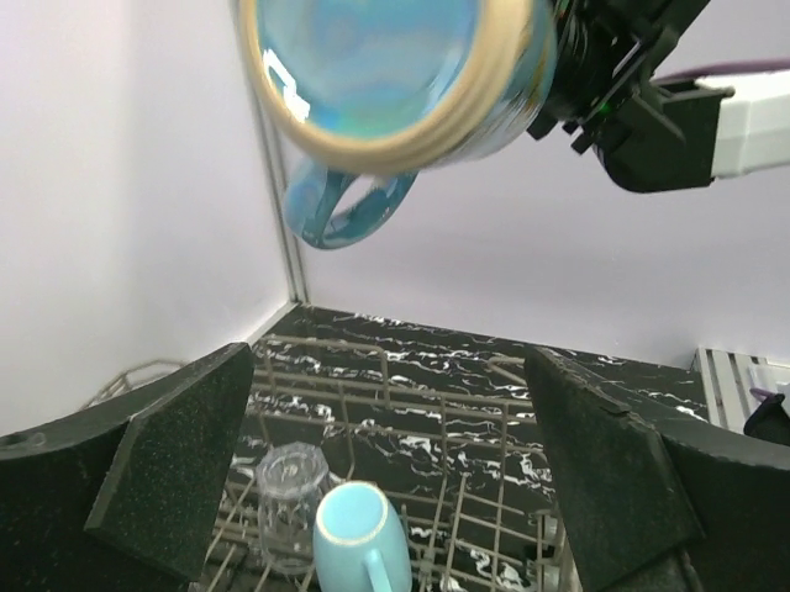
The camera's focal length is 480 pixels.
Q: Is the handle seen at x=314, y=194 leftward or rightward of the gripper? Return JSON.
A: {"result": "left"}
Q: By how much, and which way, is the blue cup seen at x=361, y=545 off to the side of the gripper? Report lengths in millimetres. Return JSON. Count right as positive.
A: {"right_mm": -25}
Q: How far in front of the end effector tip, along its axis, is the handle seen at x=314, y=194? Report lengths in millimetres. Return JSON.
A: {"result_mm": 50}
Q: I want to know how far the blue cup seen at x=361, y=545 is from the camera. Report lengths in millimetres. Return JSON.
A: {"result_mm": 360}
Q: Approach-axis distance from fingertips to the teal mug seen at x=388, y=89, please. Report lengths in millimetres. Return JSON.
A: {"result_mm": 47}
